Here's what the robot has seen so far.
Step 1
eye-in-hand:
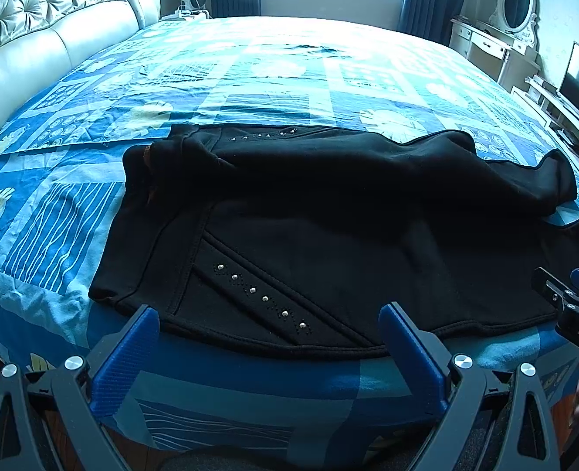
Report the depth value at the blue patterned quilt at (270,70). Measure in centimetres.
Roughly 51.0 cm.
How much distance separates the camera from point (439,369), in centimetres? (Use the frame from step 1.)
Close to 6.9 cm.
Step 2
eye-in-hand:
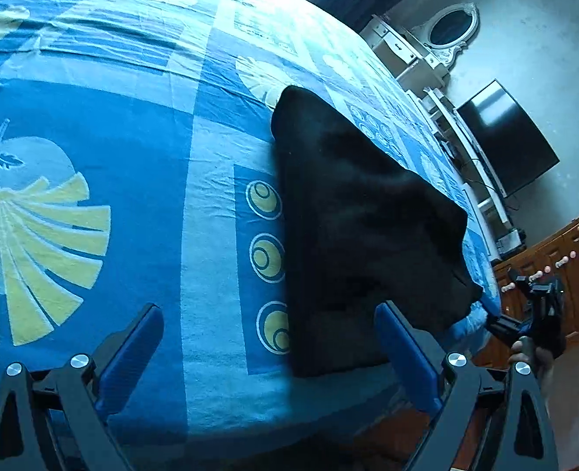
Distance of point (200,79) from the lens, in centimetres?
About 22.7 cm.
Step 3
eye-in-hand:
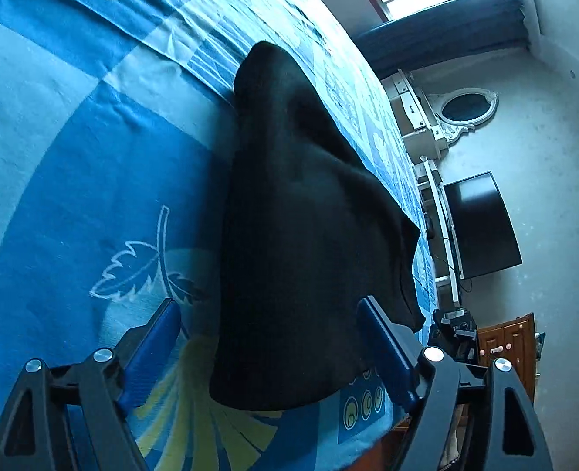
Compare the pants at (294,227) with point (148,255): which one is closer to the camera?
Point (148,255), it seems.
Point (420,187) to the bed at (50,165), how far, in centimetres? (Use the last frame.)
Straight line: 235.3 cm.
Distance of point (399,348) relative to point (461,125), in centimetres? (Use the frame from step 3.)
301.5 cm or so.
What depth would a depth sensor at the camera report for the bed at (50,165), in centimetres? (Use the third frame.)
It's roughly 7.7 cm from the lens.
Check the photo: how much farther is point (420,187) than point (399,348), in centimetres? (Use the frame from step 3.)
Point (420,187) is farther by 197.7 cm.
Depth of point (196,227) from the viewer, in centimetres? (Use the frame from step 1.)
I'd estimate 23.0 cm.
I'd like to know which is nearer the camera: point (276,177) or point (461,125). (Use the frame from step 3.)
Looks like point (276,177).
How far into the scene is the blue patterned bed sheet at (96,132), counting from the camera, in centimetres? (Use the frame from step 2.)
Estimated at 13.9 cm.
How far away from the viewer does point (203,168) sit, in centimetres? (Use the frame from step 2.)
About 18.3 cm.
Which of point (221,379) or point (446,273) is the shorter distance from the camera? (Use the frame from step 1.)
Looks like point (221,379).
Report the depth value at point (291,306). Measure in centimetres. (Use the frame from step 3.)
It's 12.5 cm away.
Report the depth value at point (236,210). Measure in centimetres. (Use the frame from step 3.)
Looks like 13.2 cm.
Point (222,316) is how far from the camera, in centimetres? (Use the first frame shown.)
That's 18.7 cm.
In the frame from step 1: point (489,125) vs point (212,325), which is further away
Point (489,125) lies farther out.
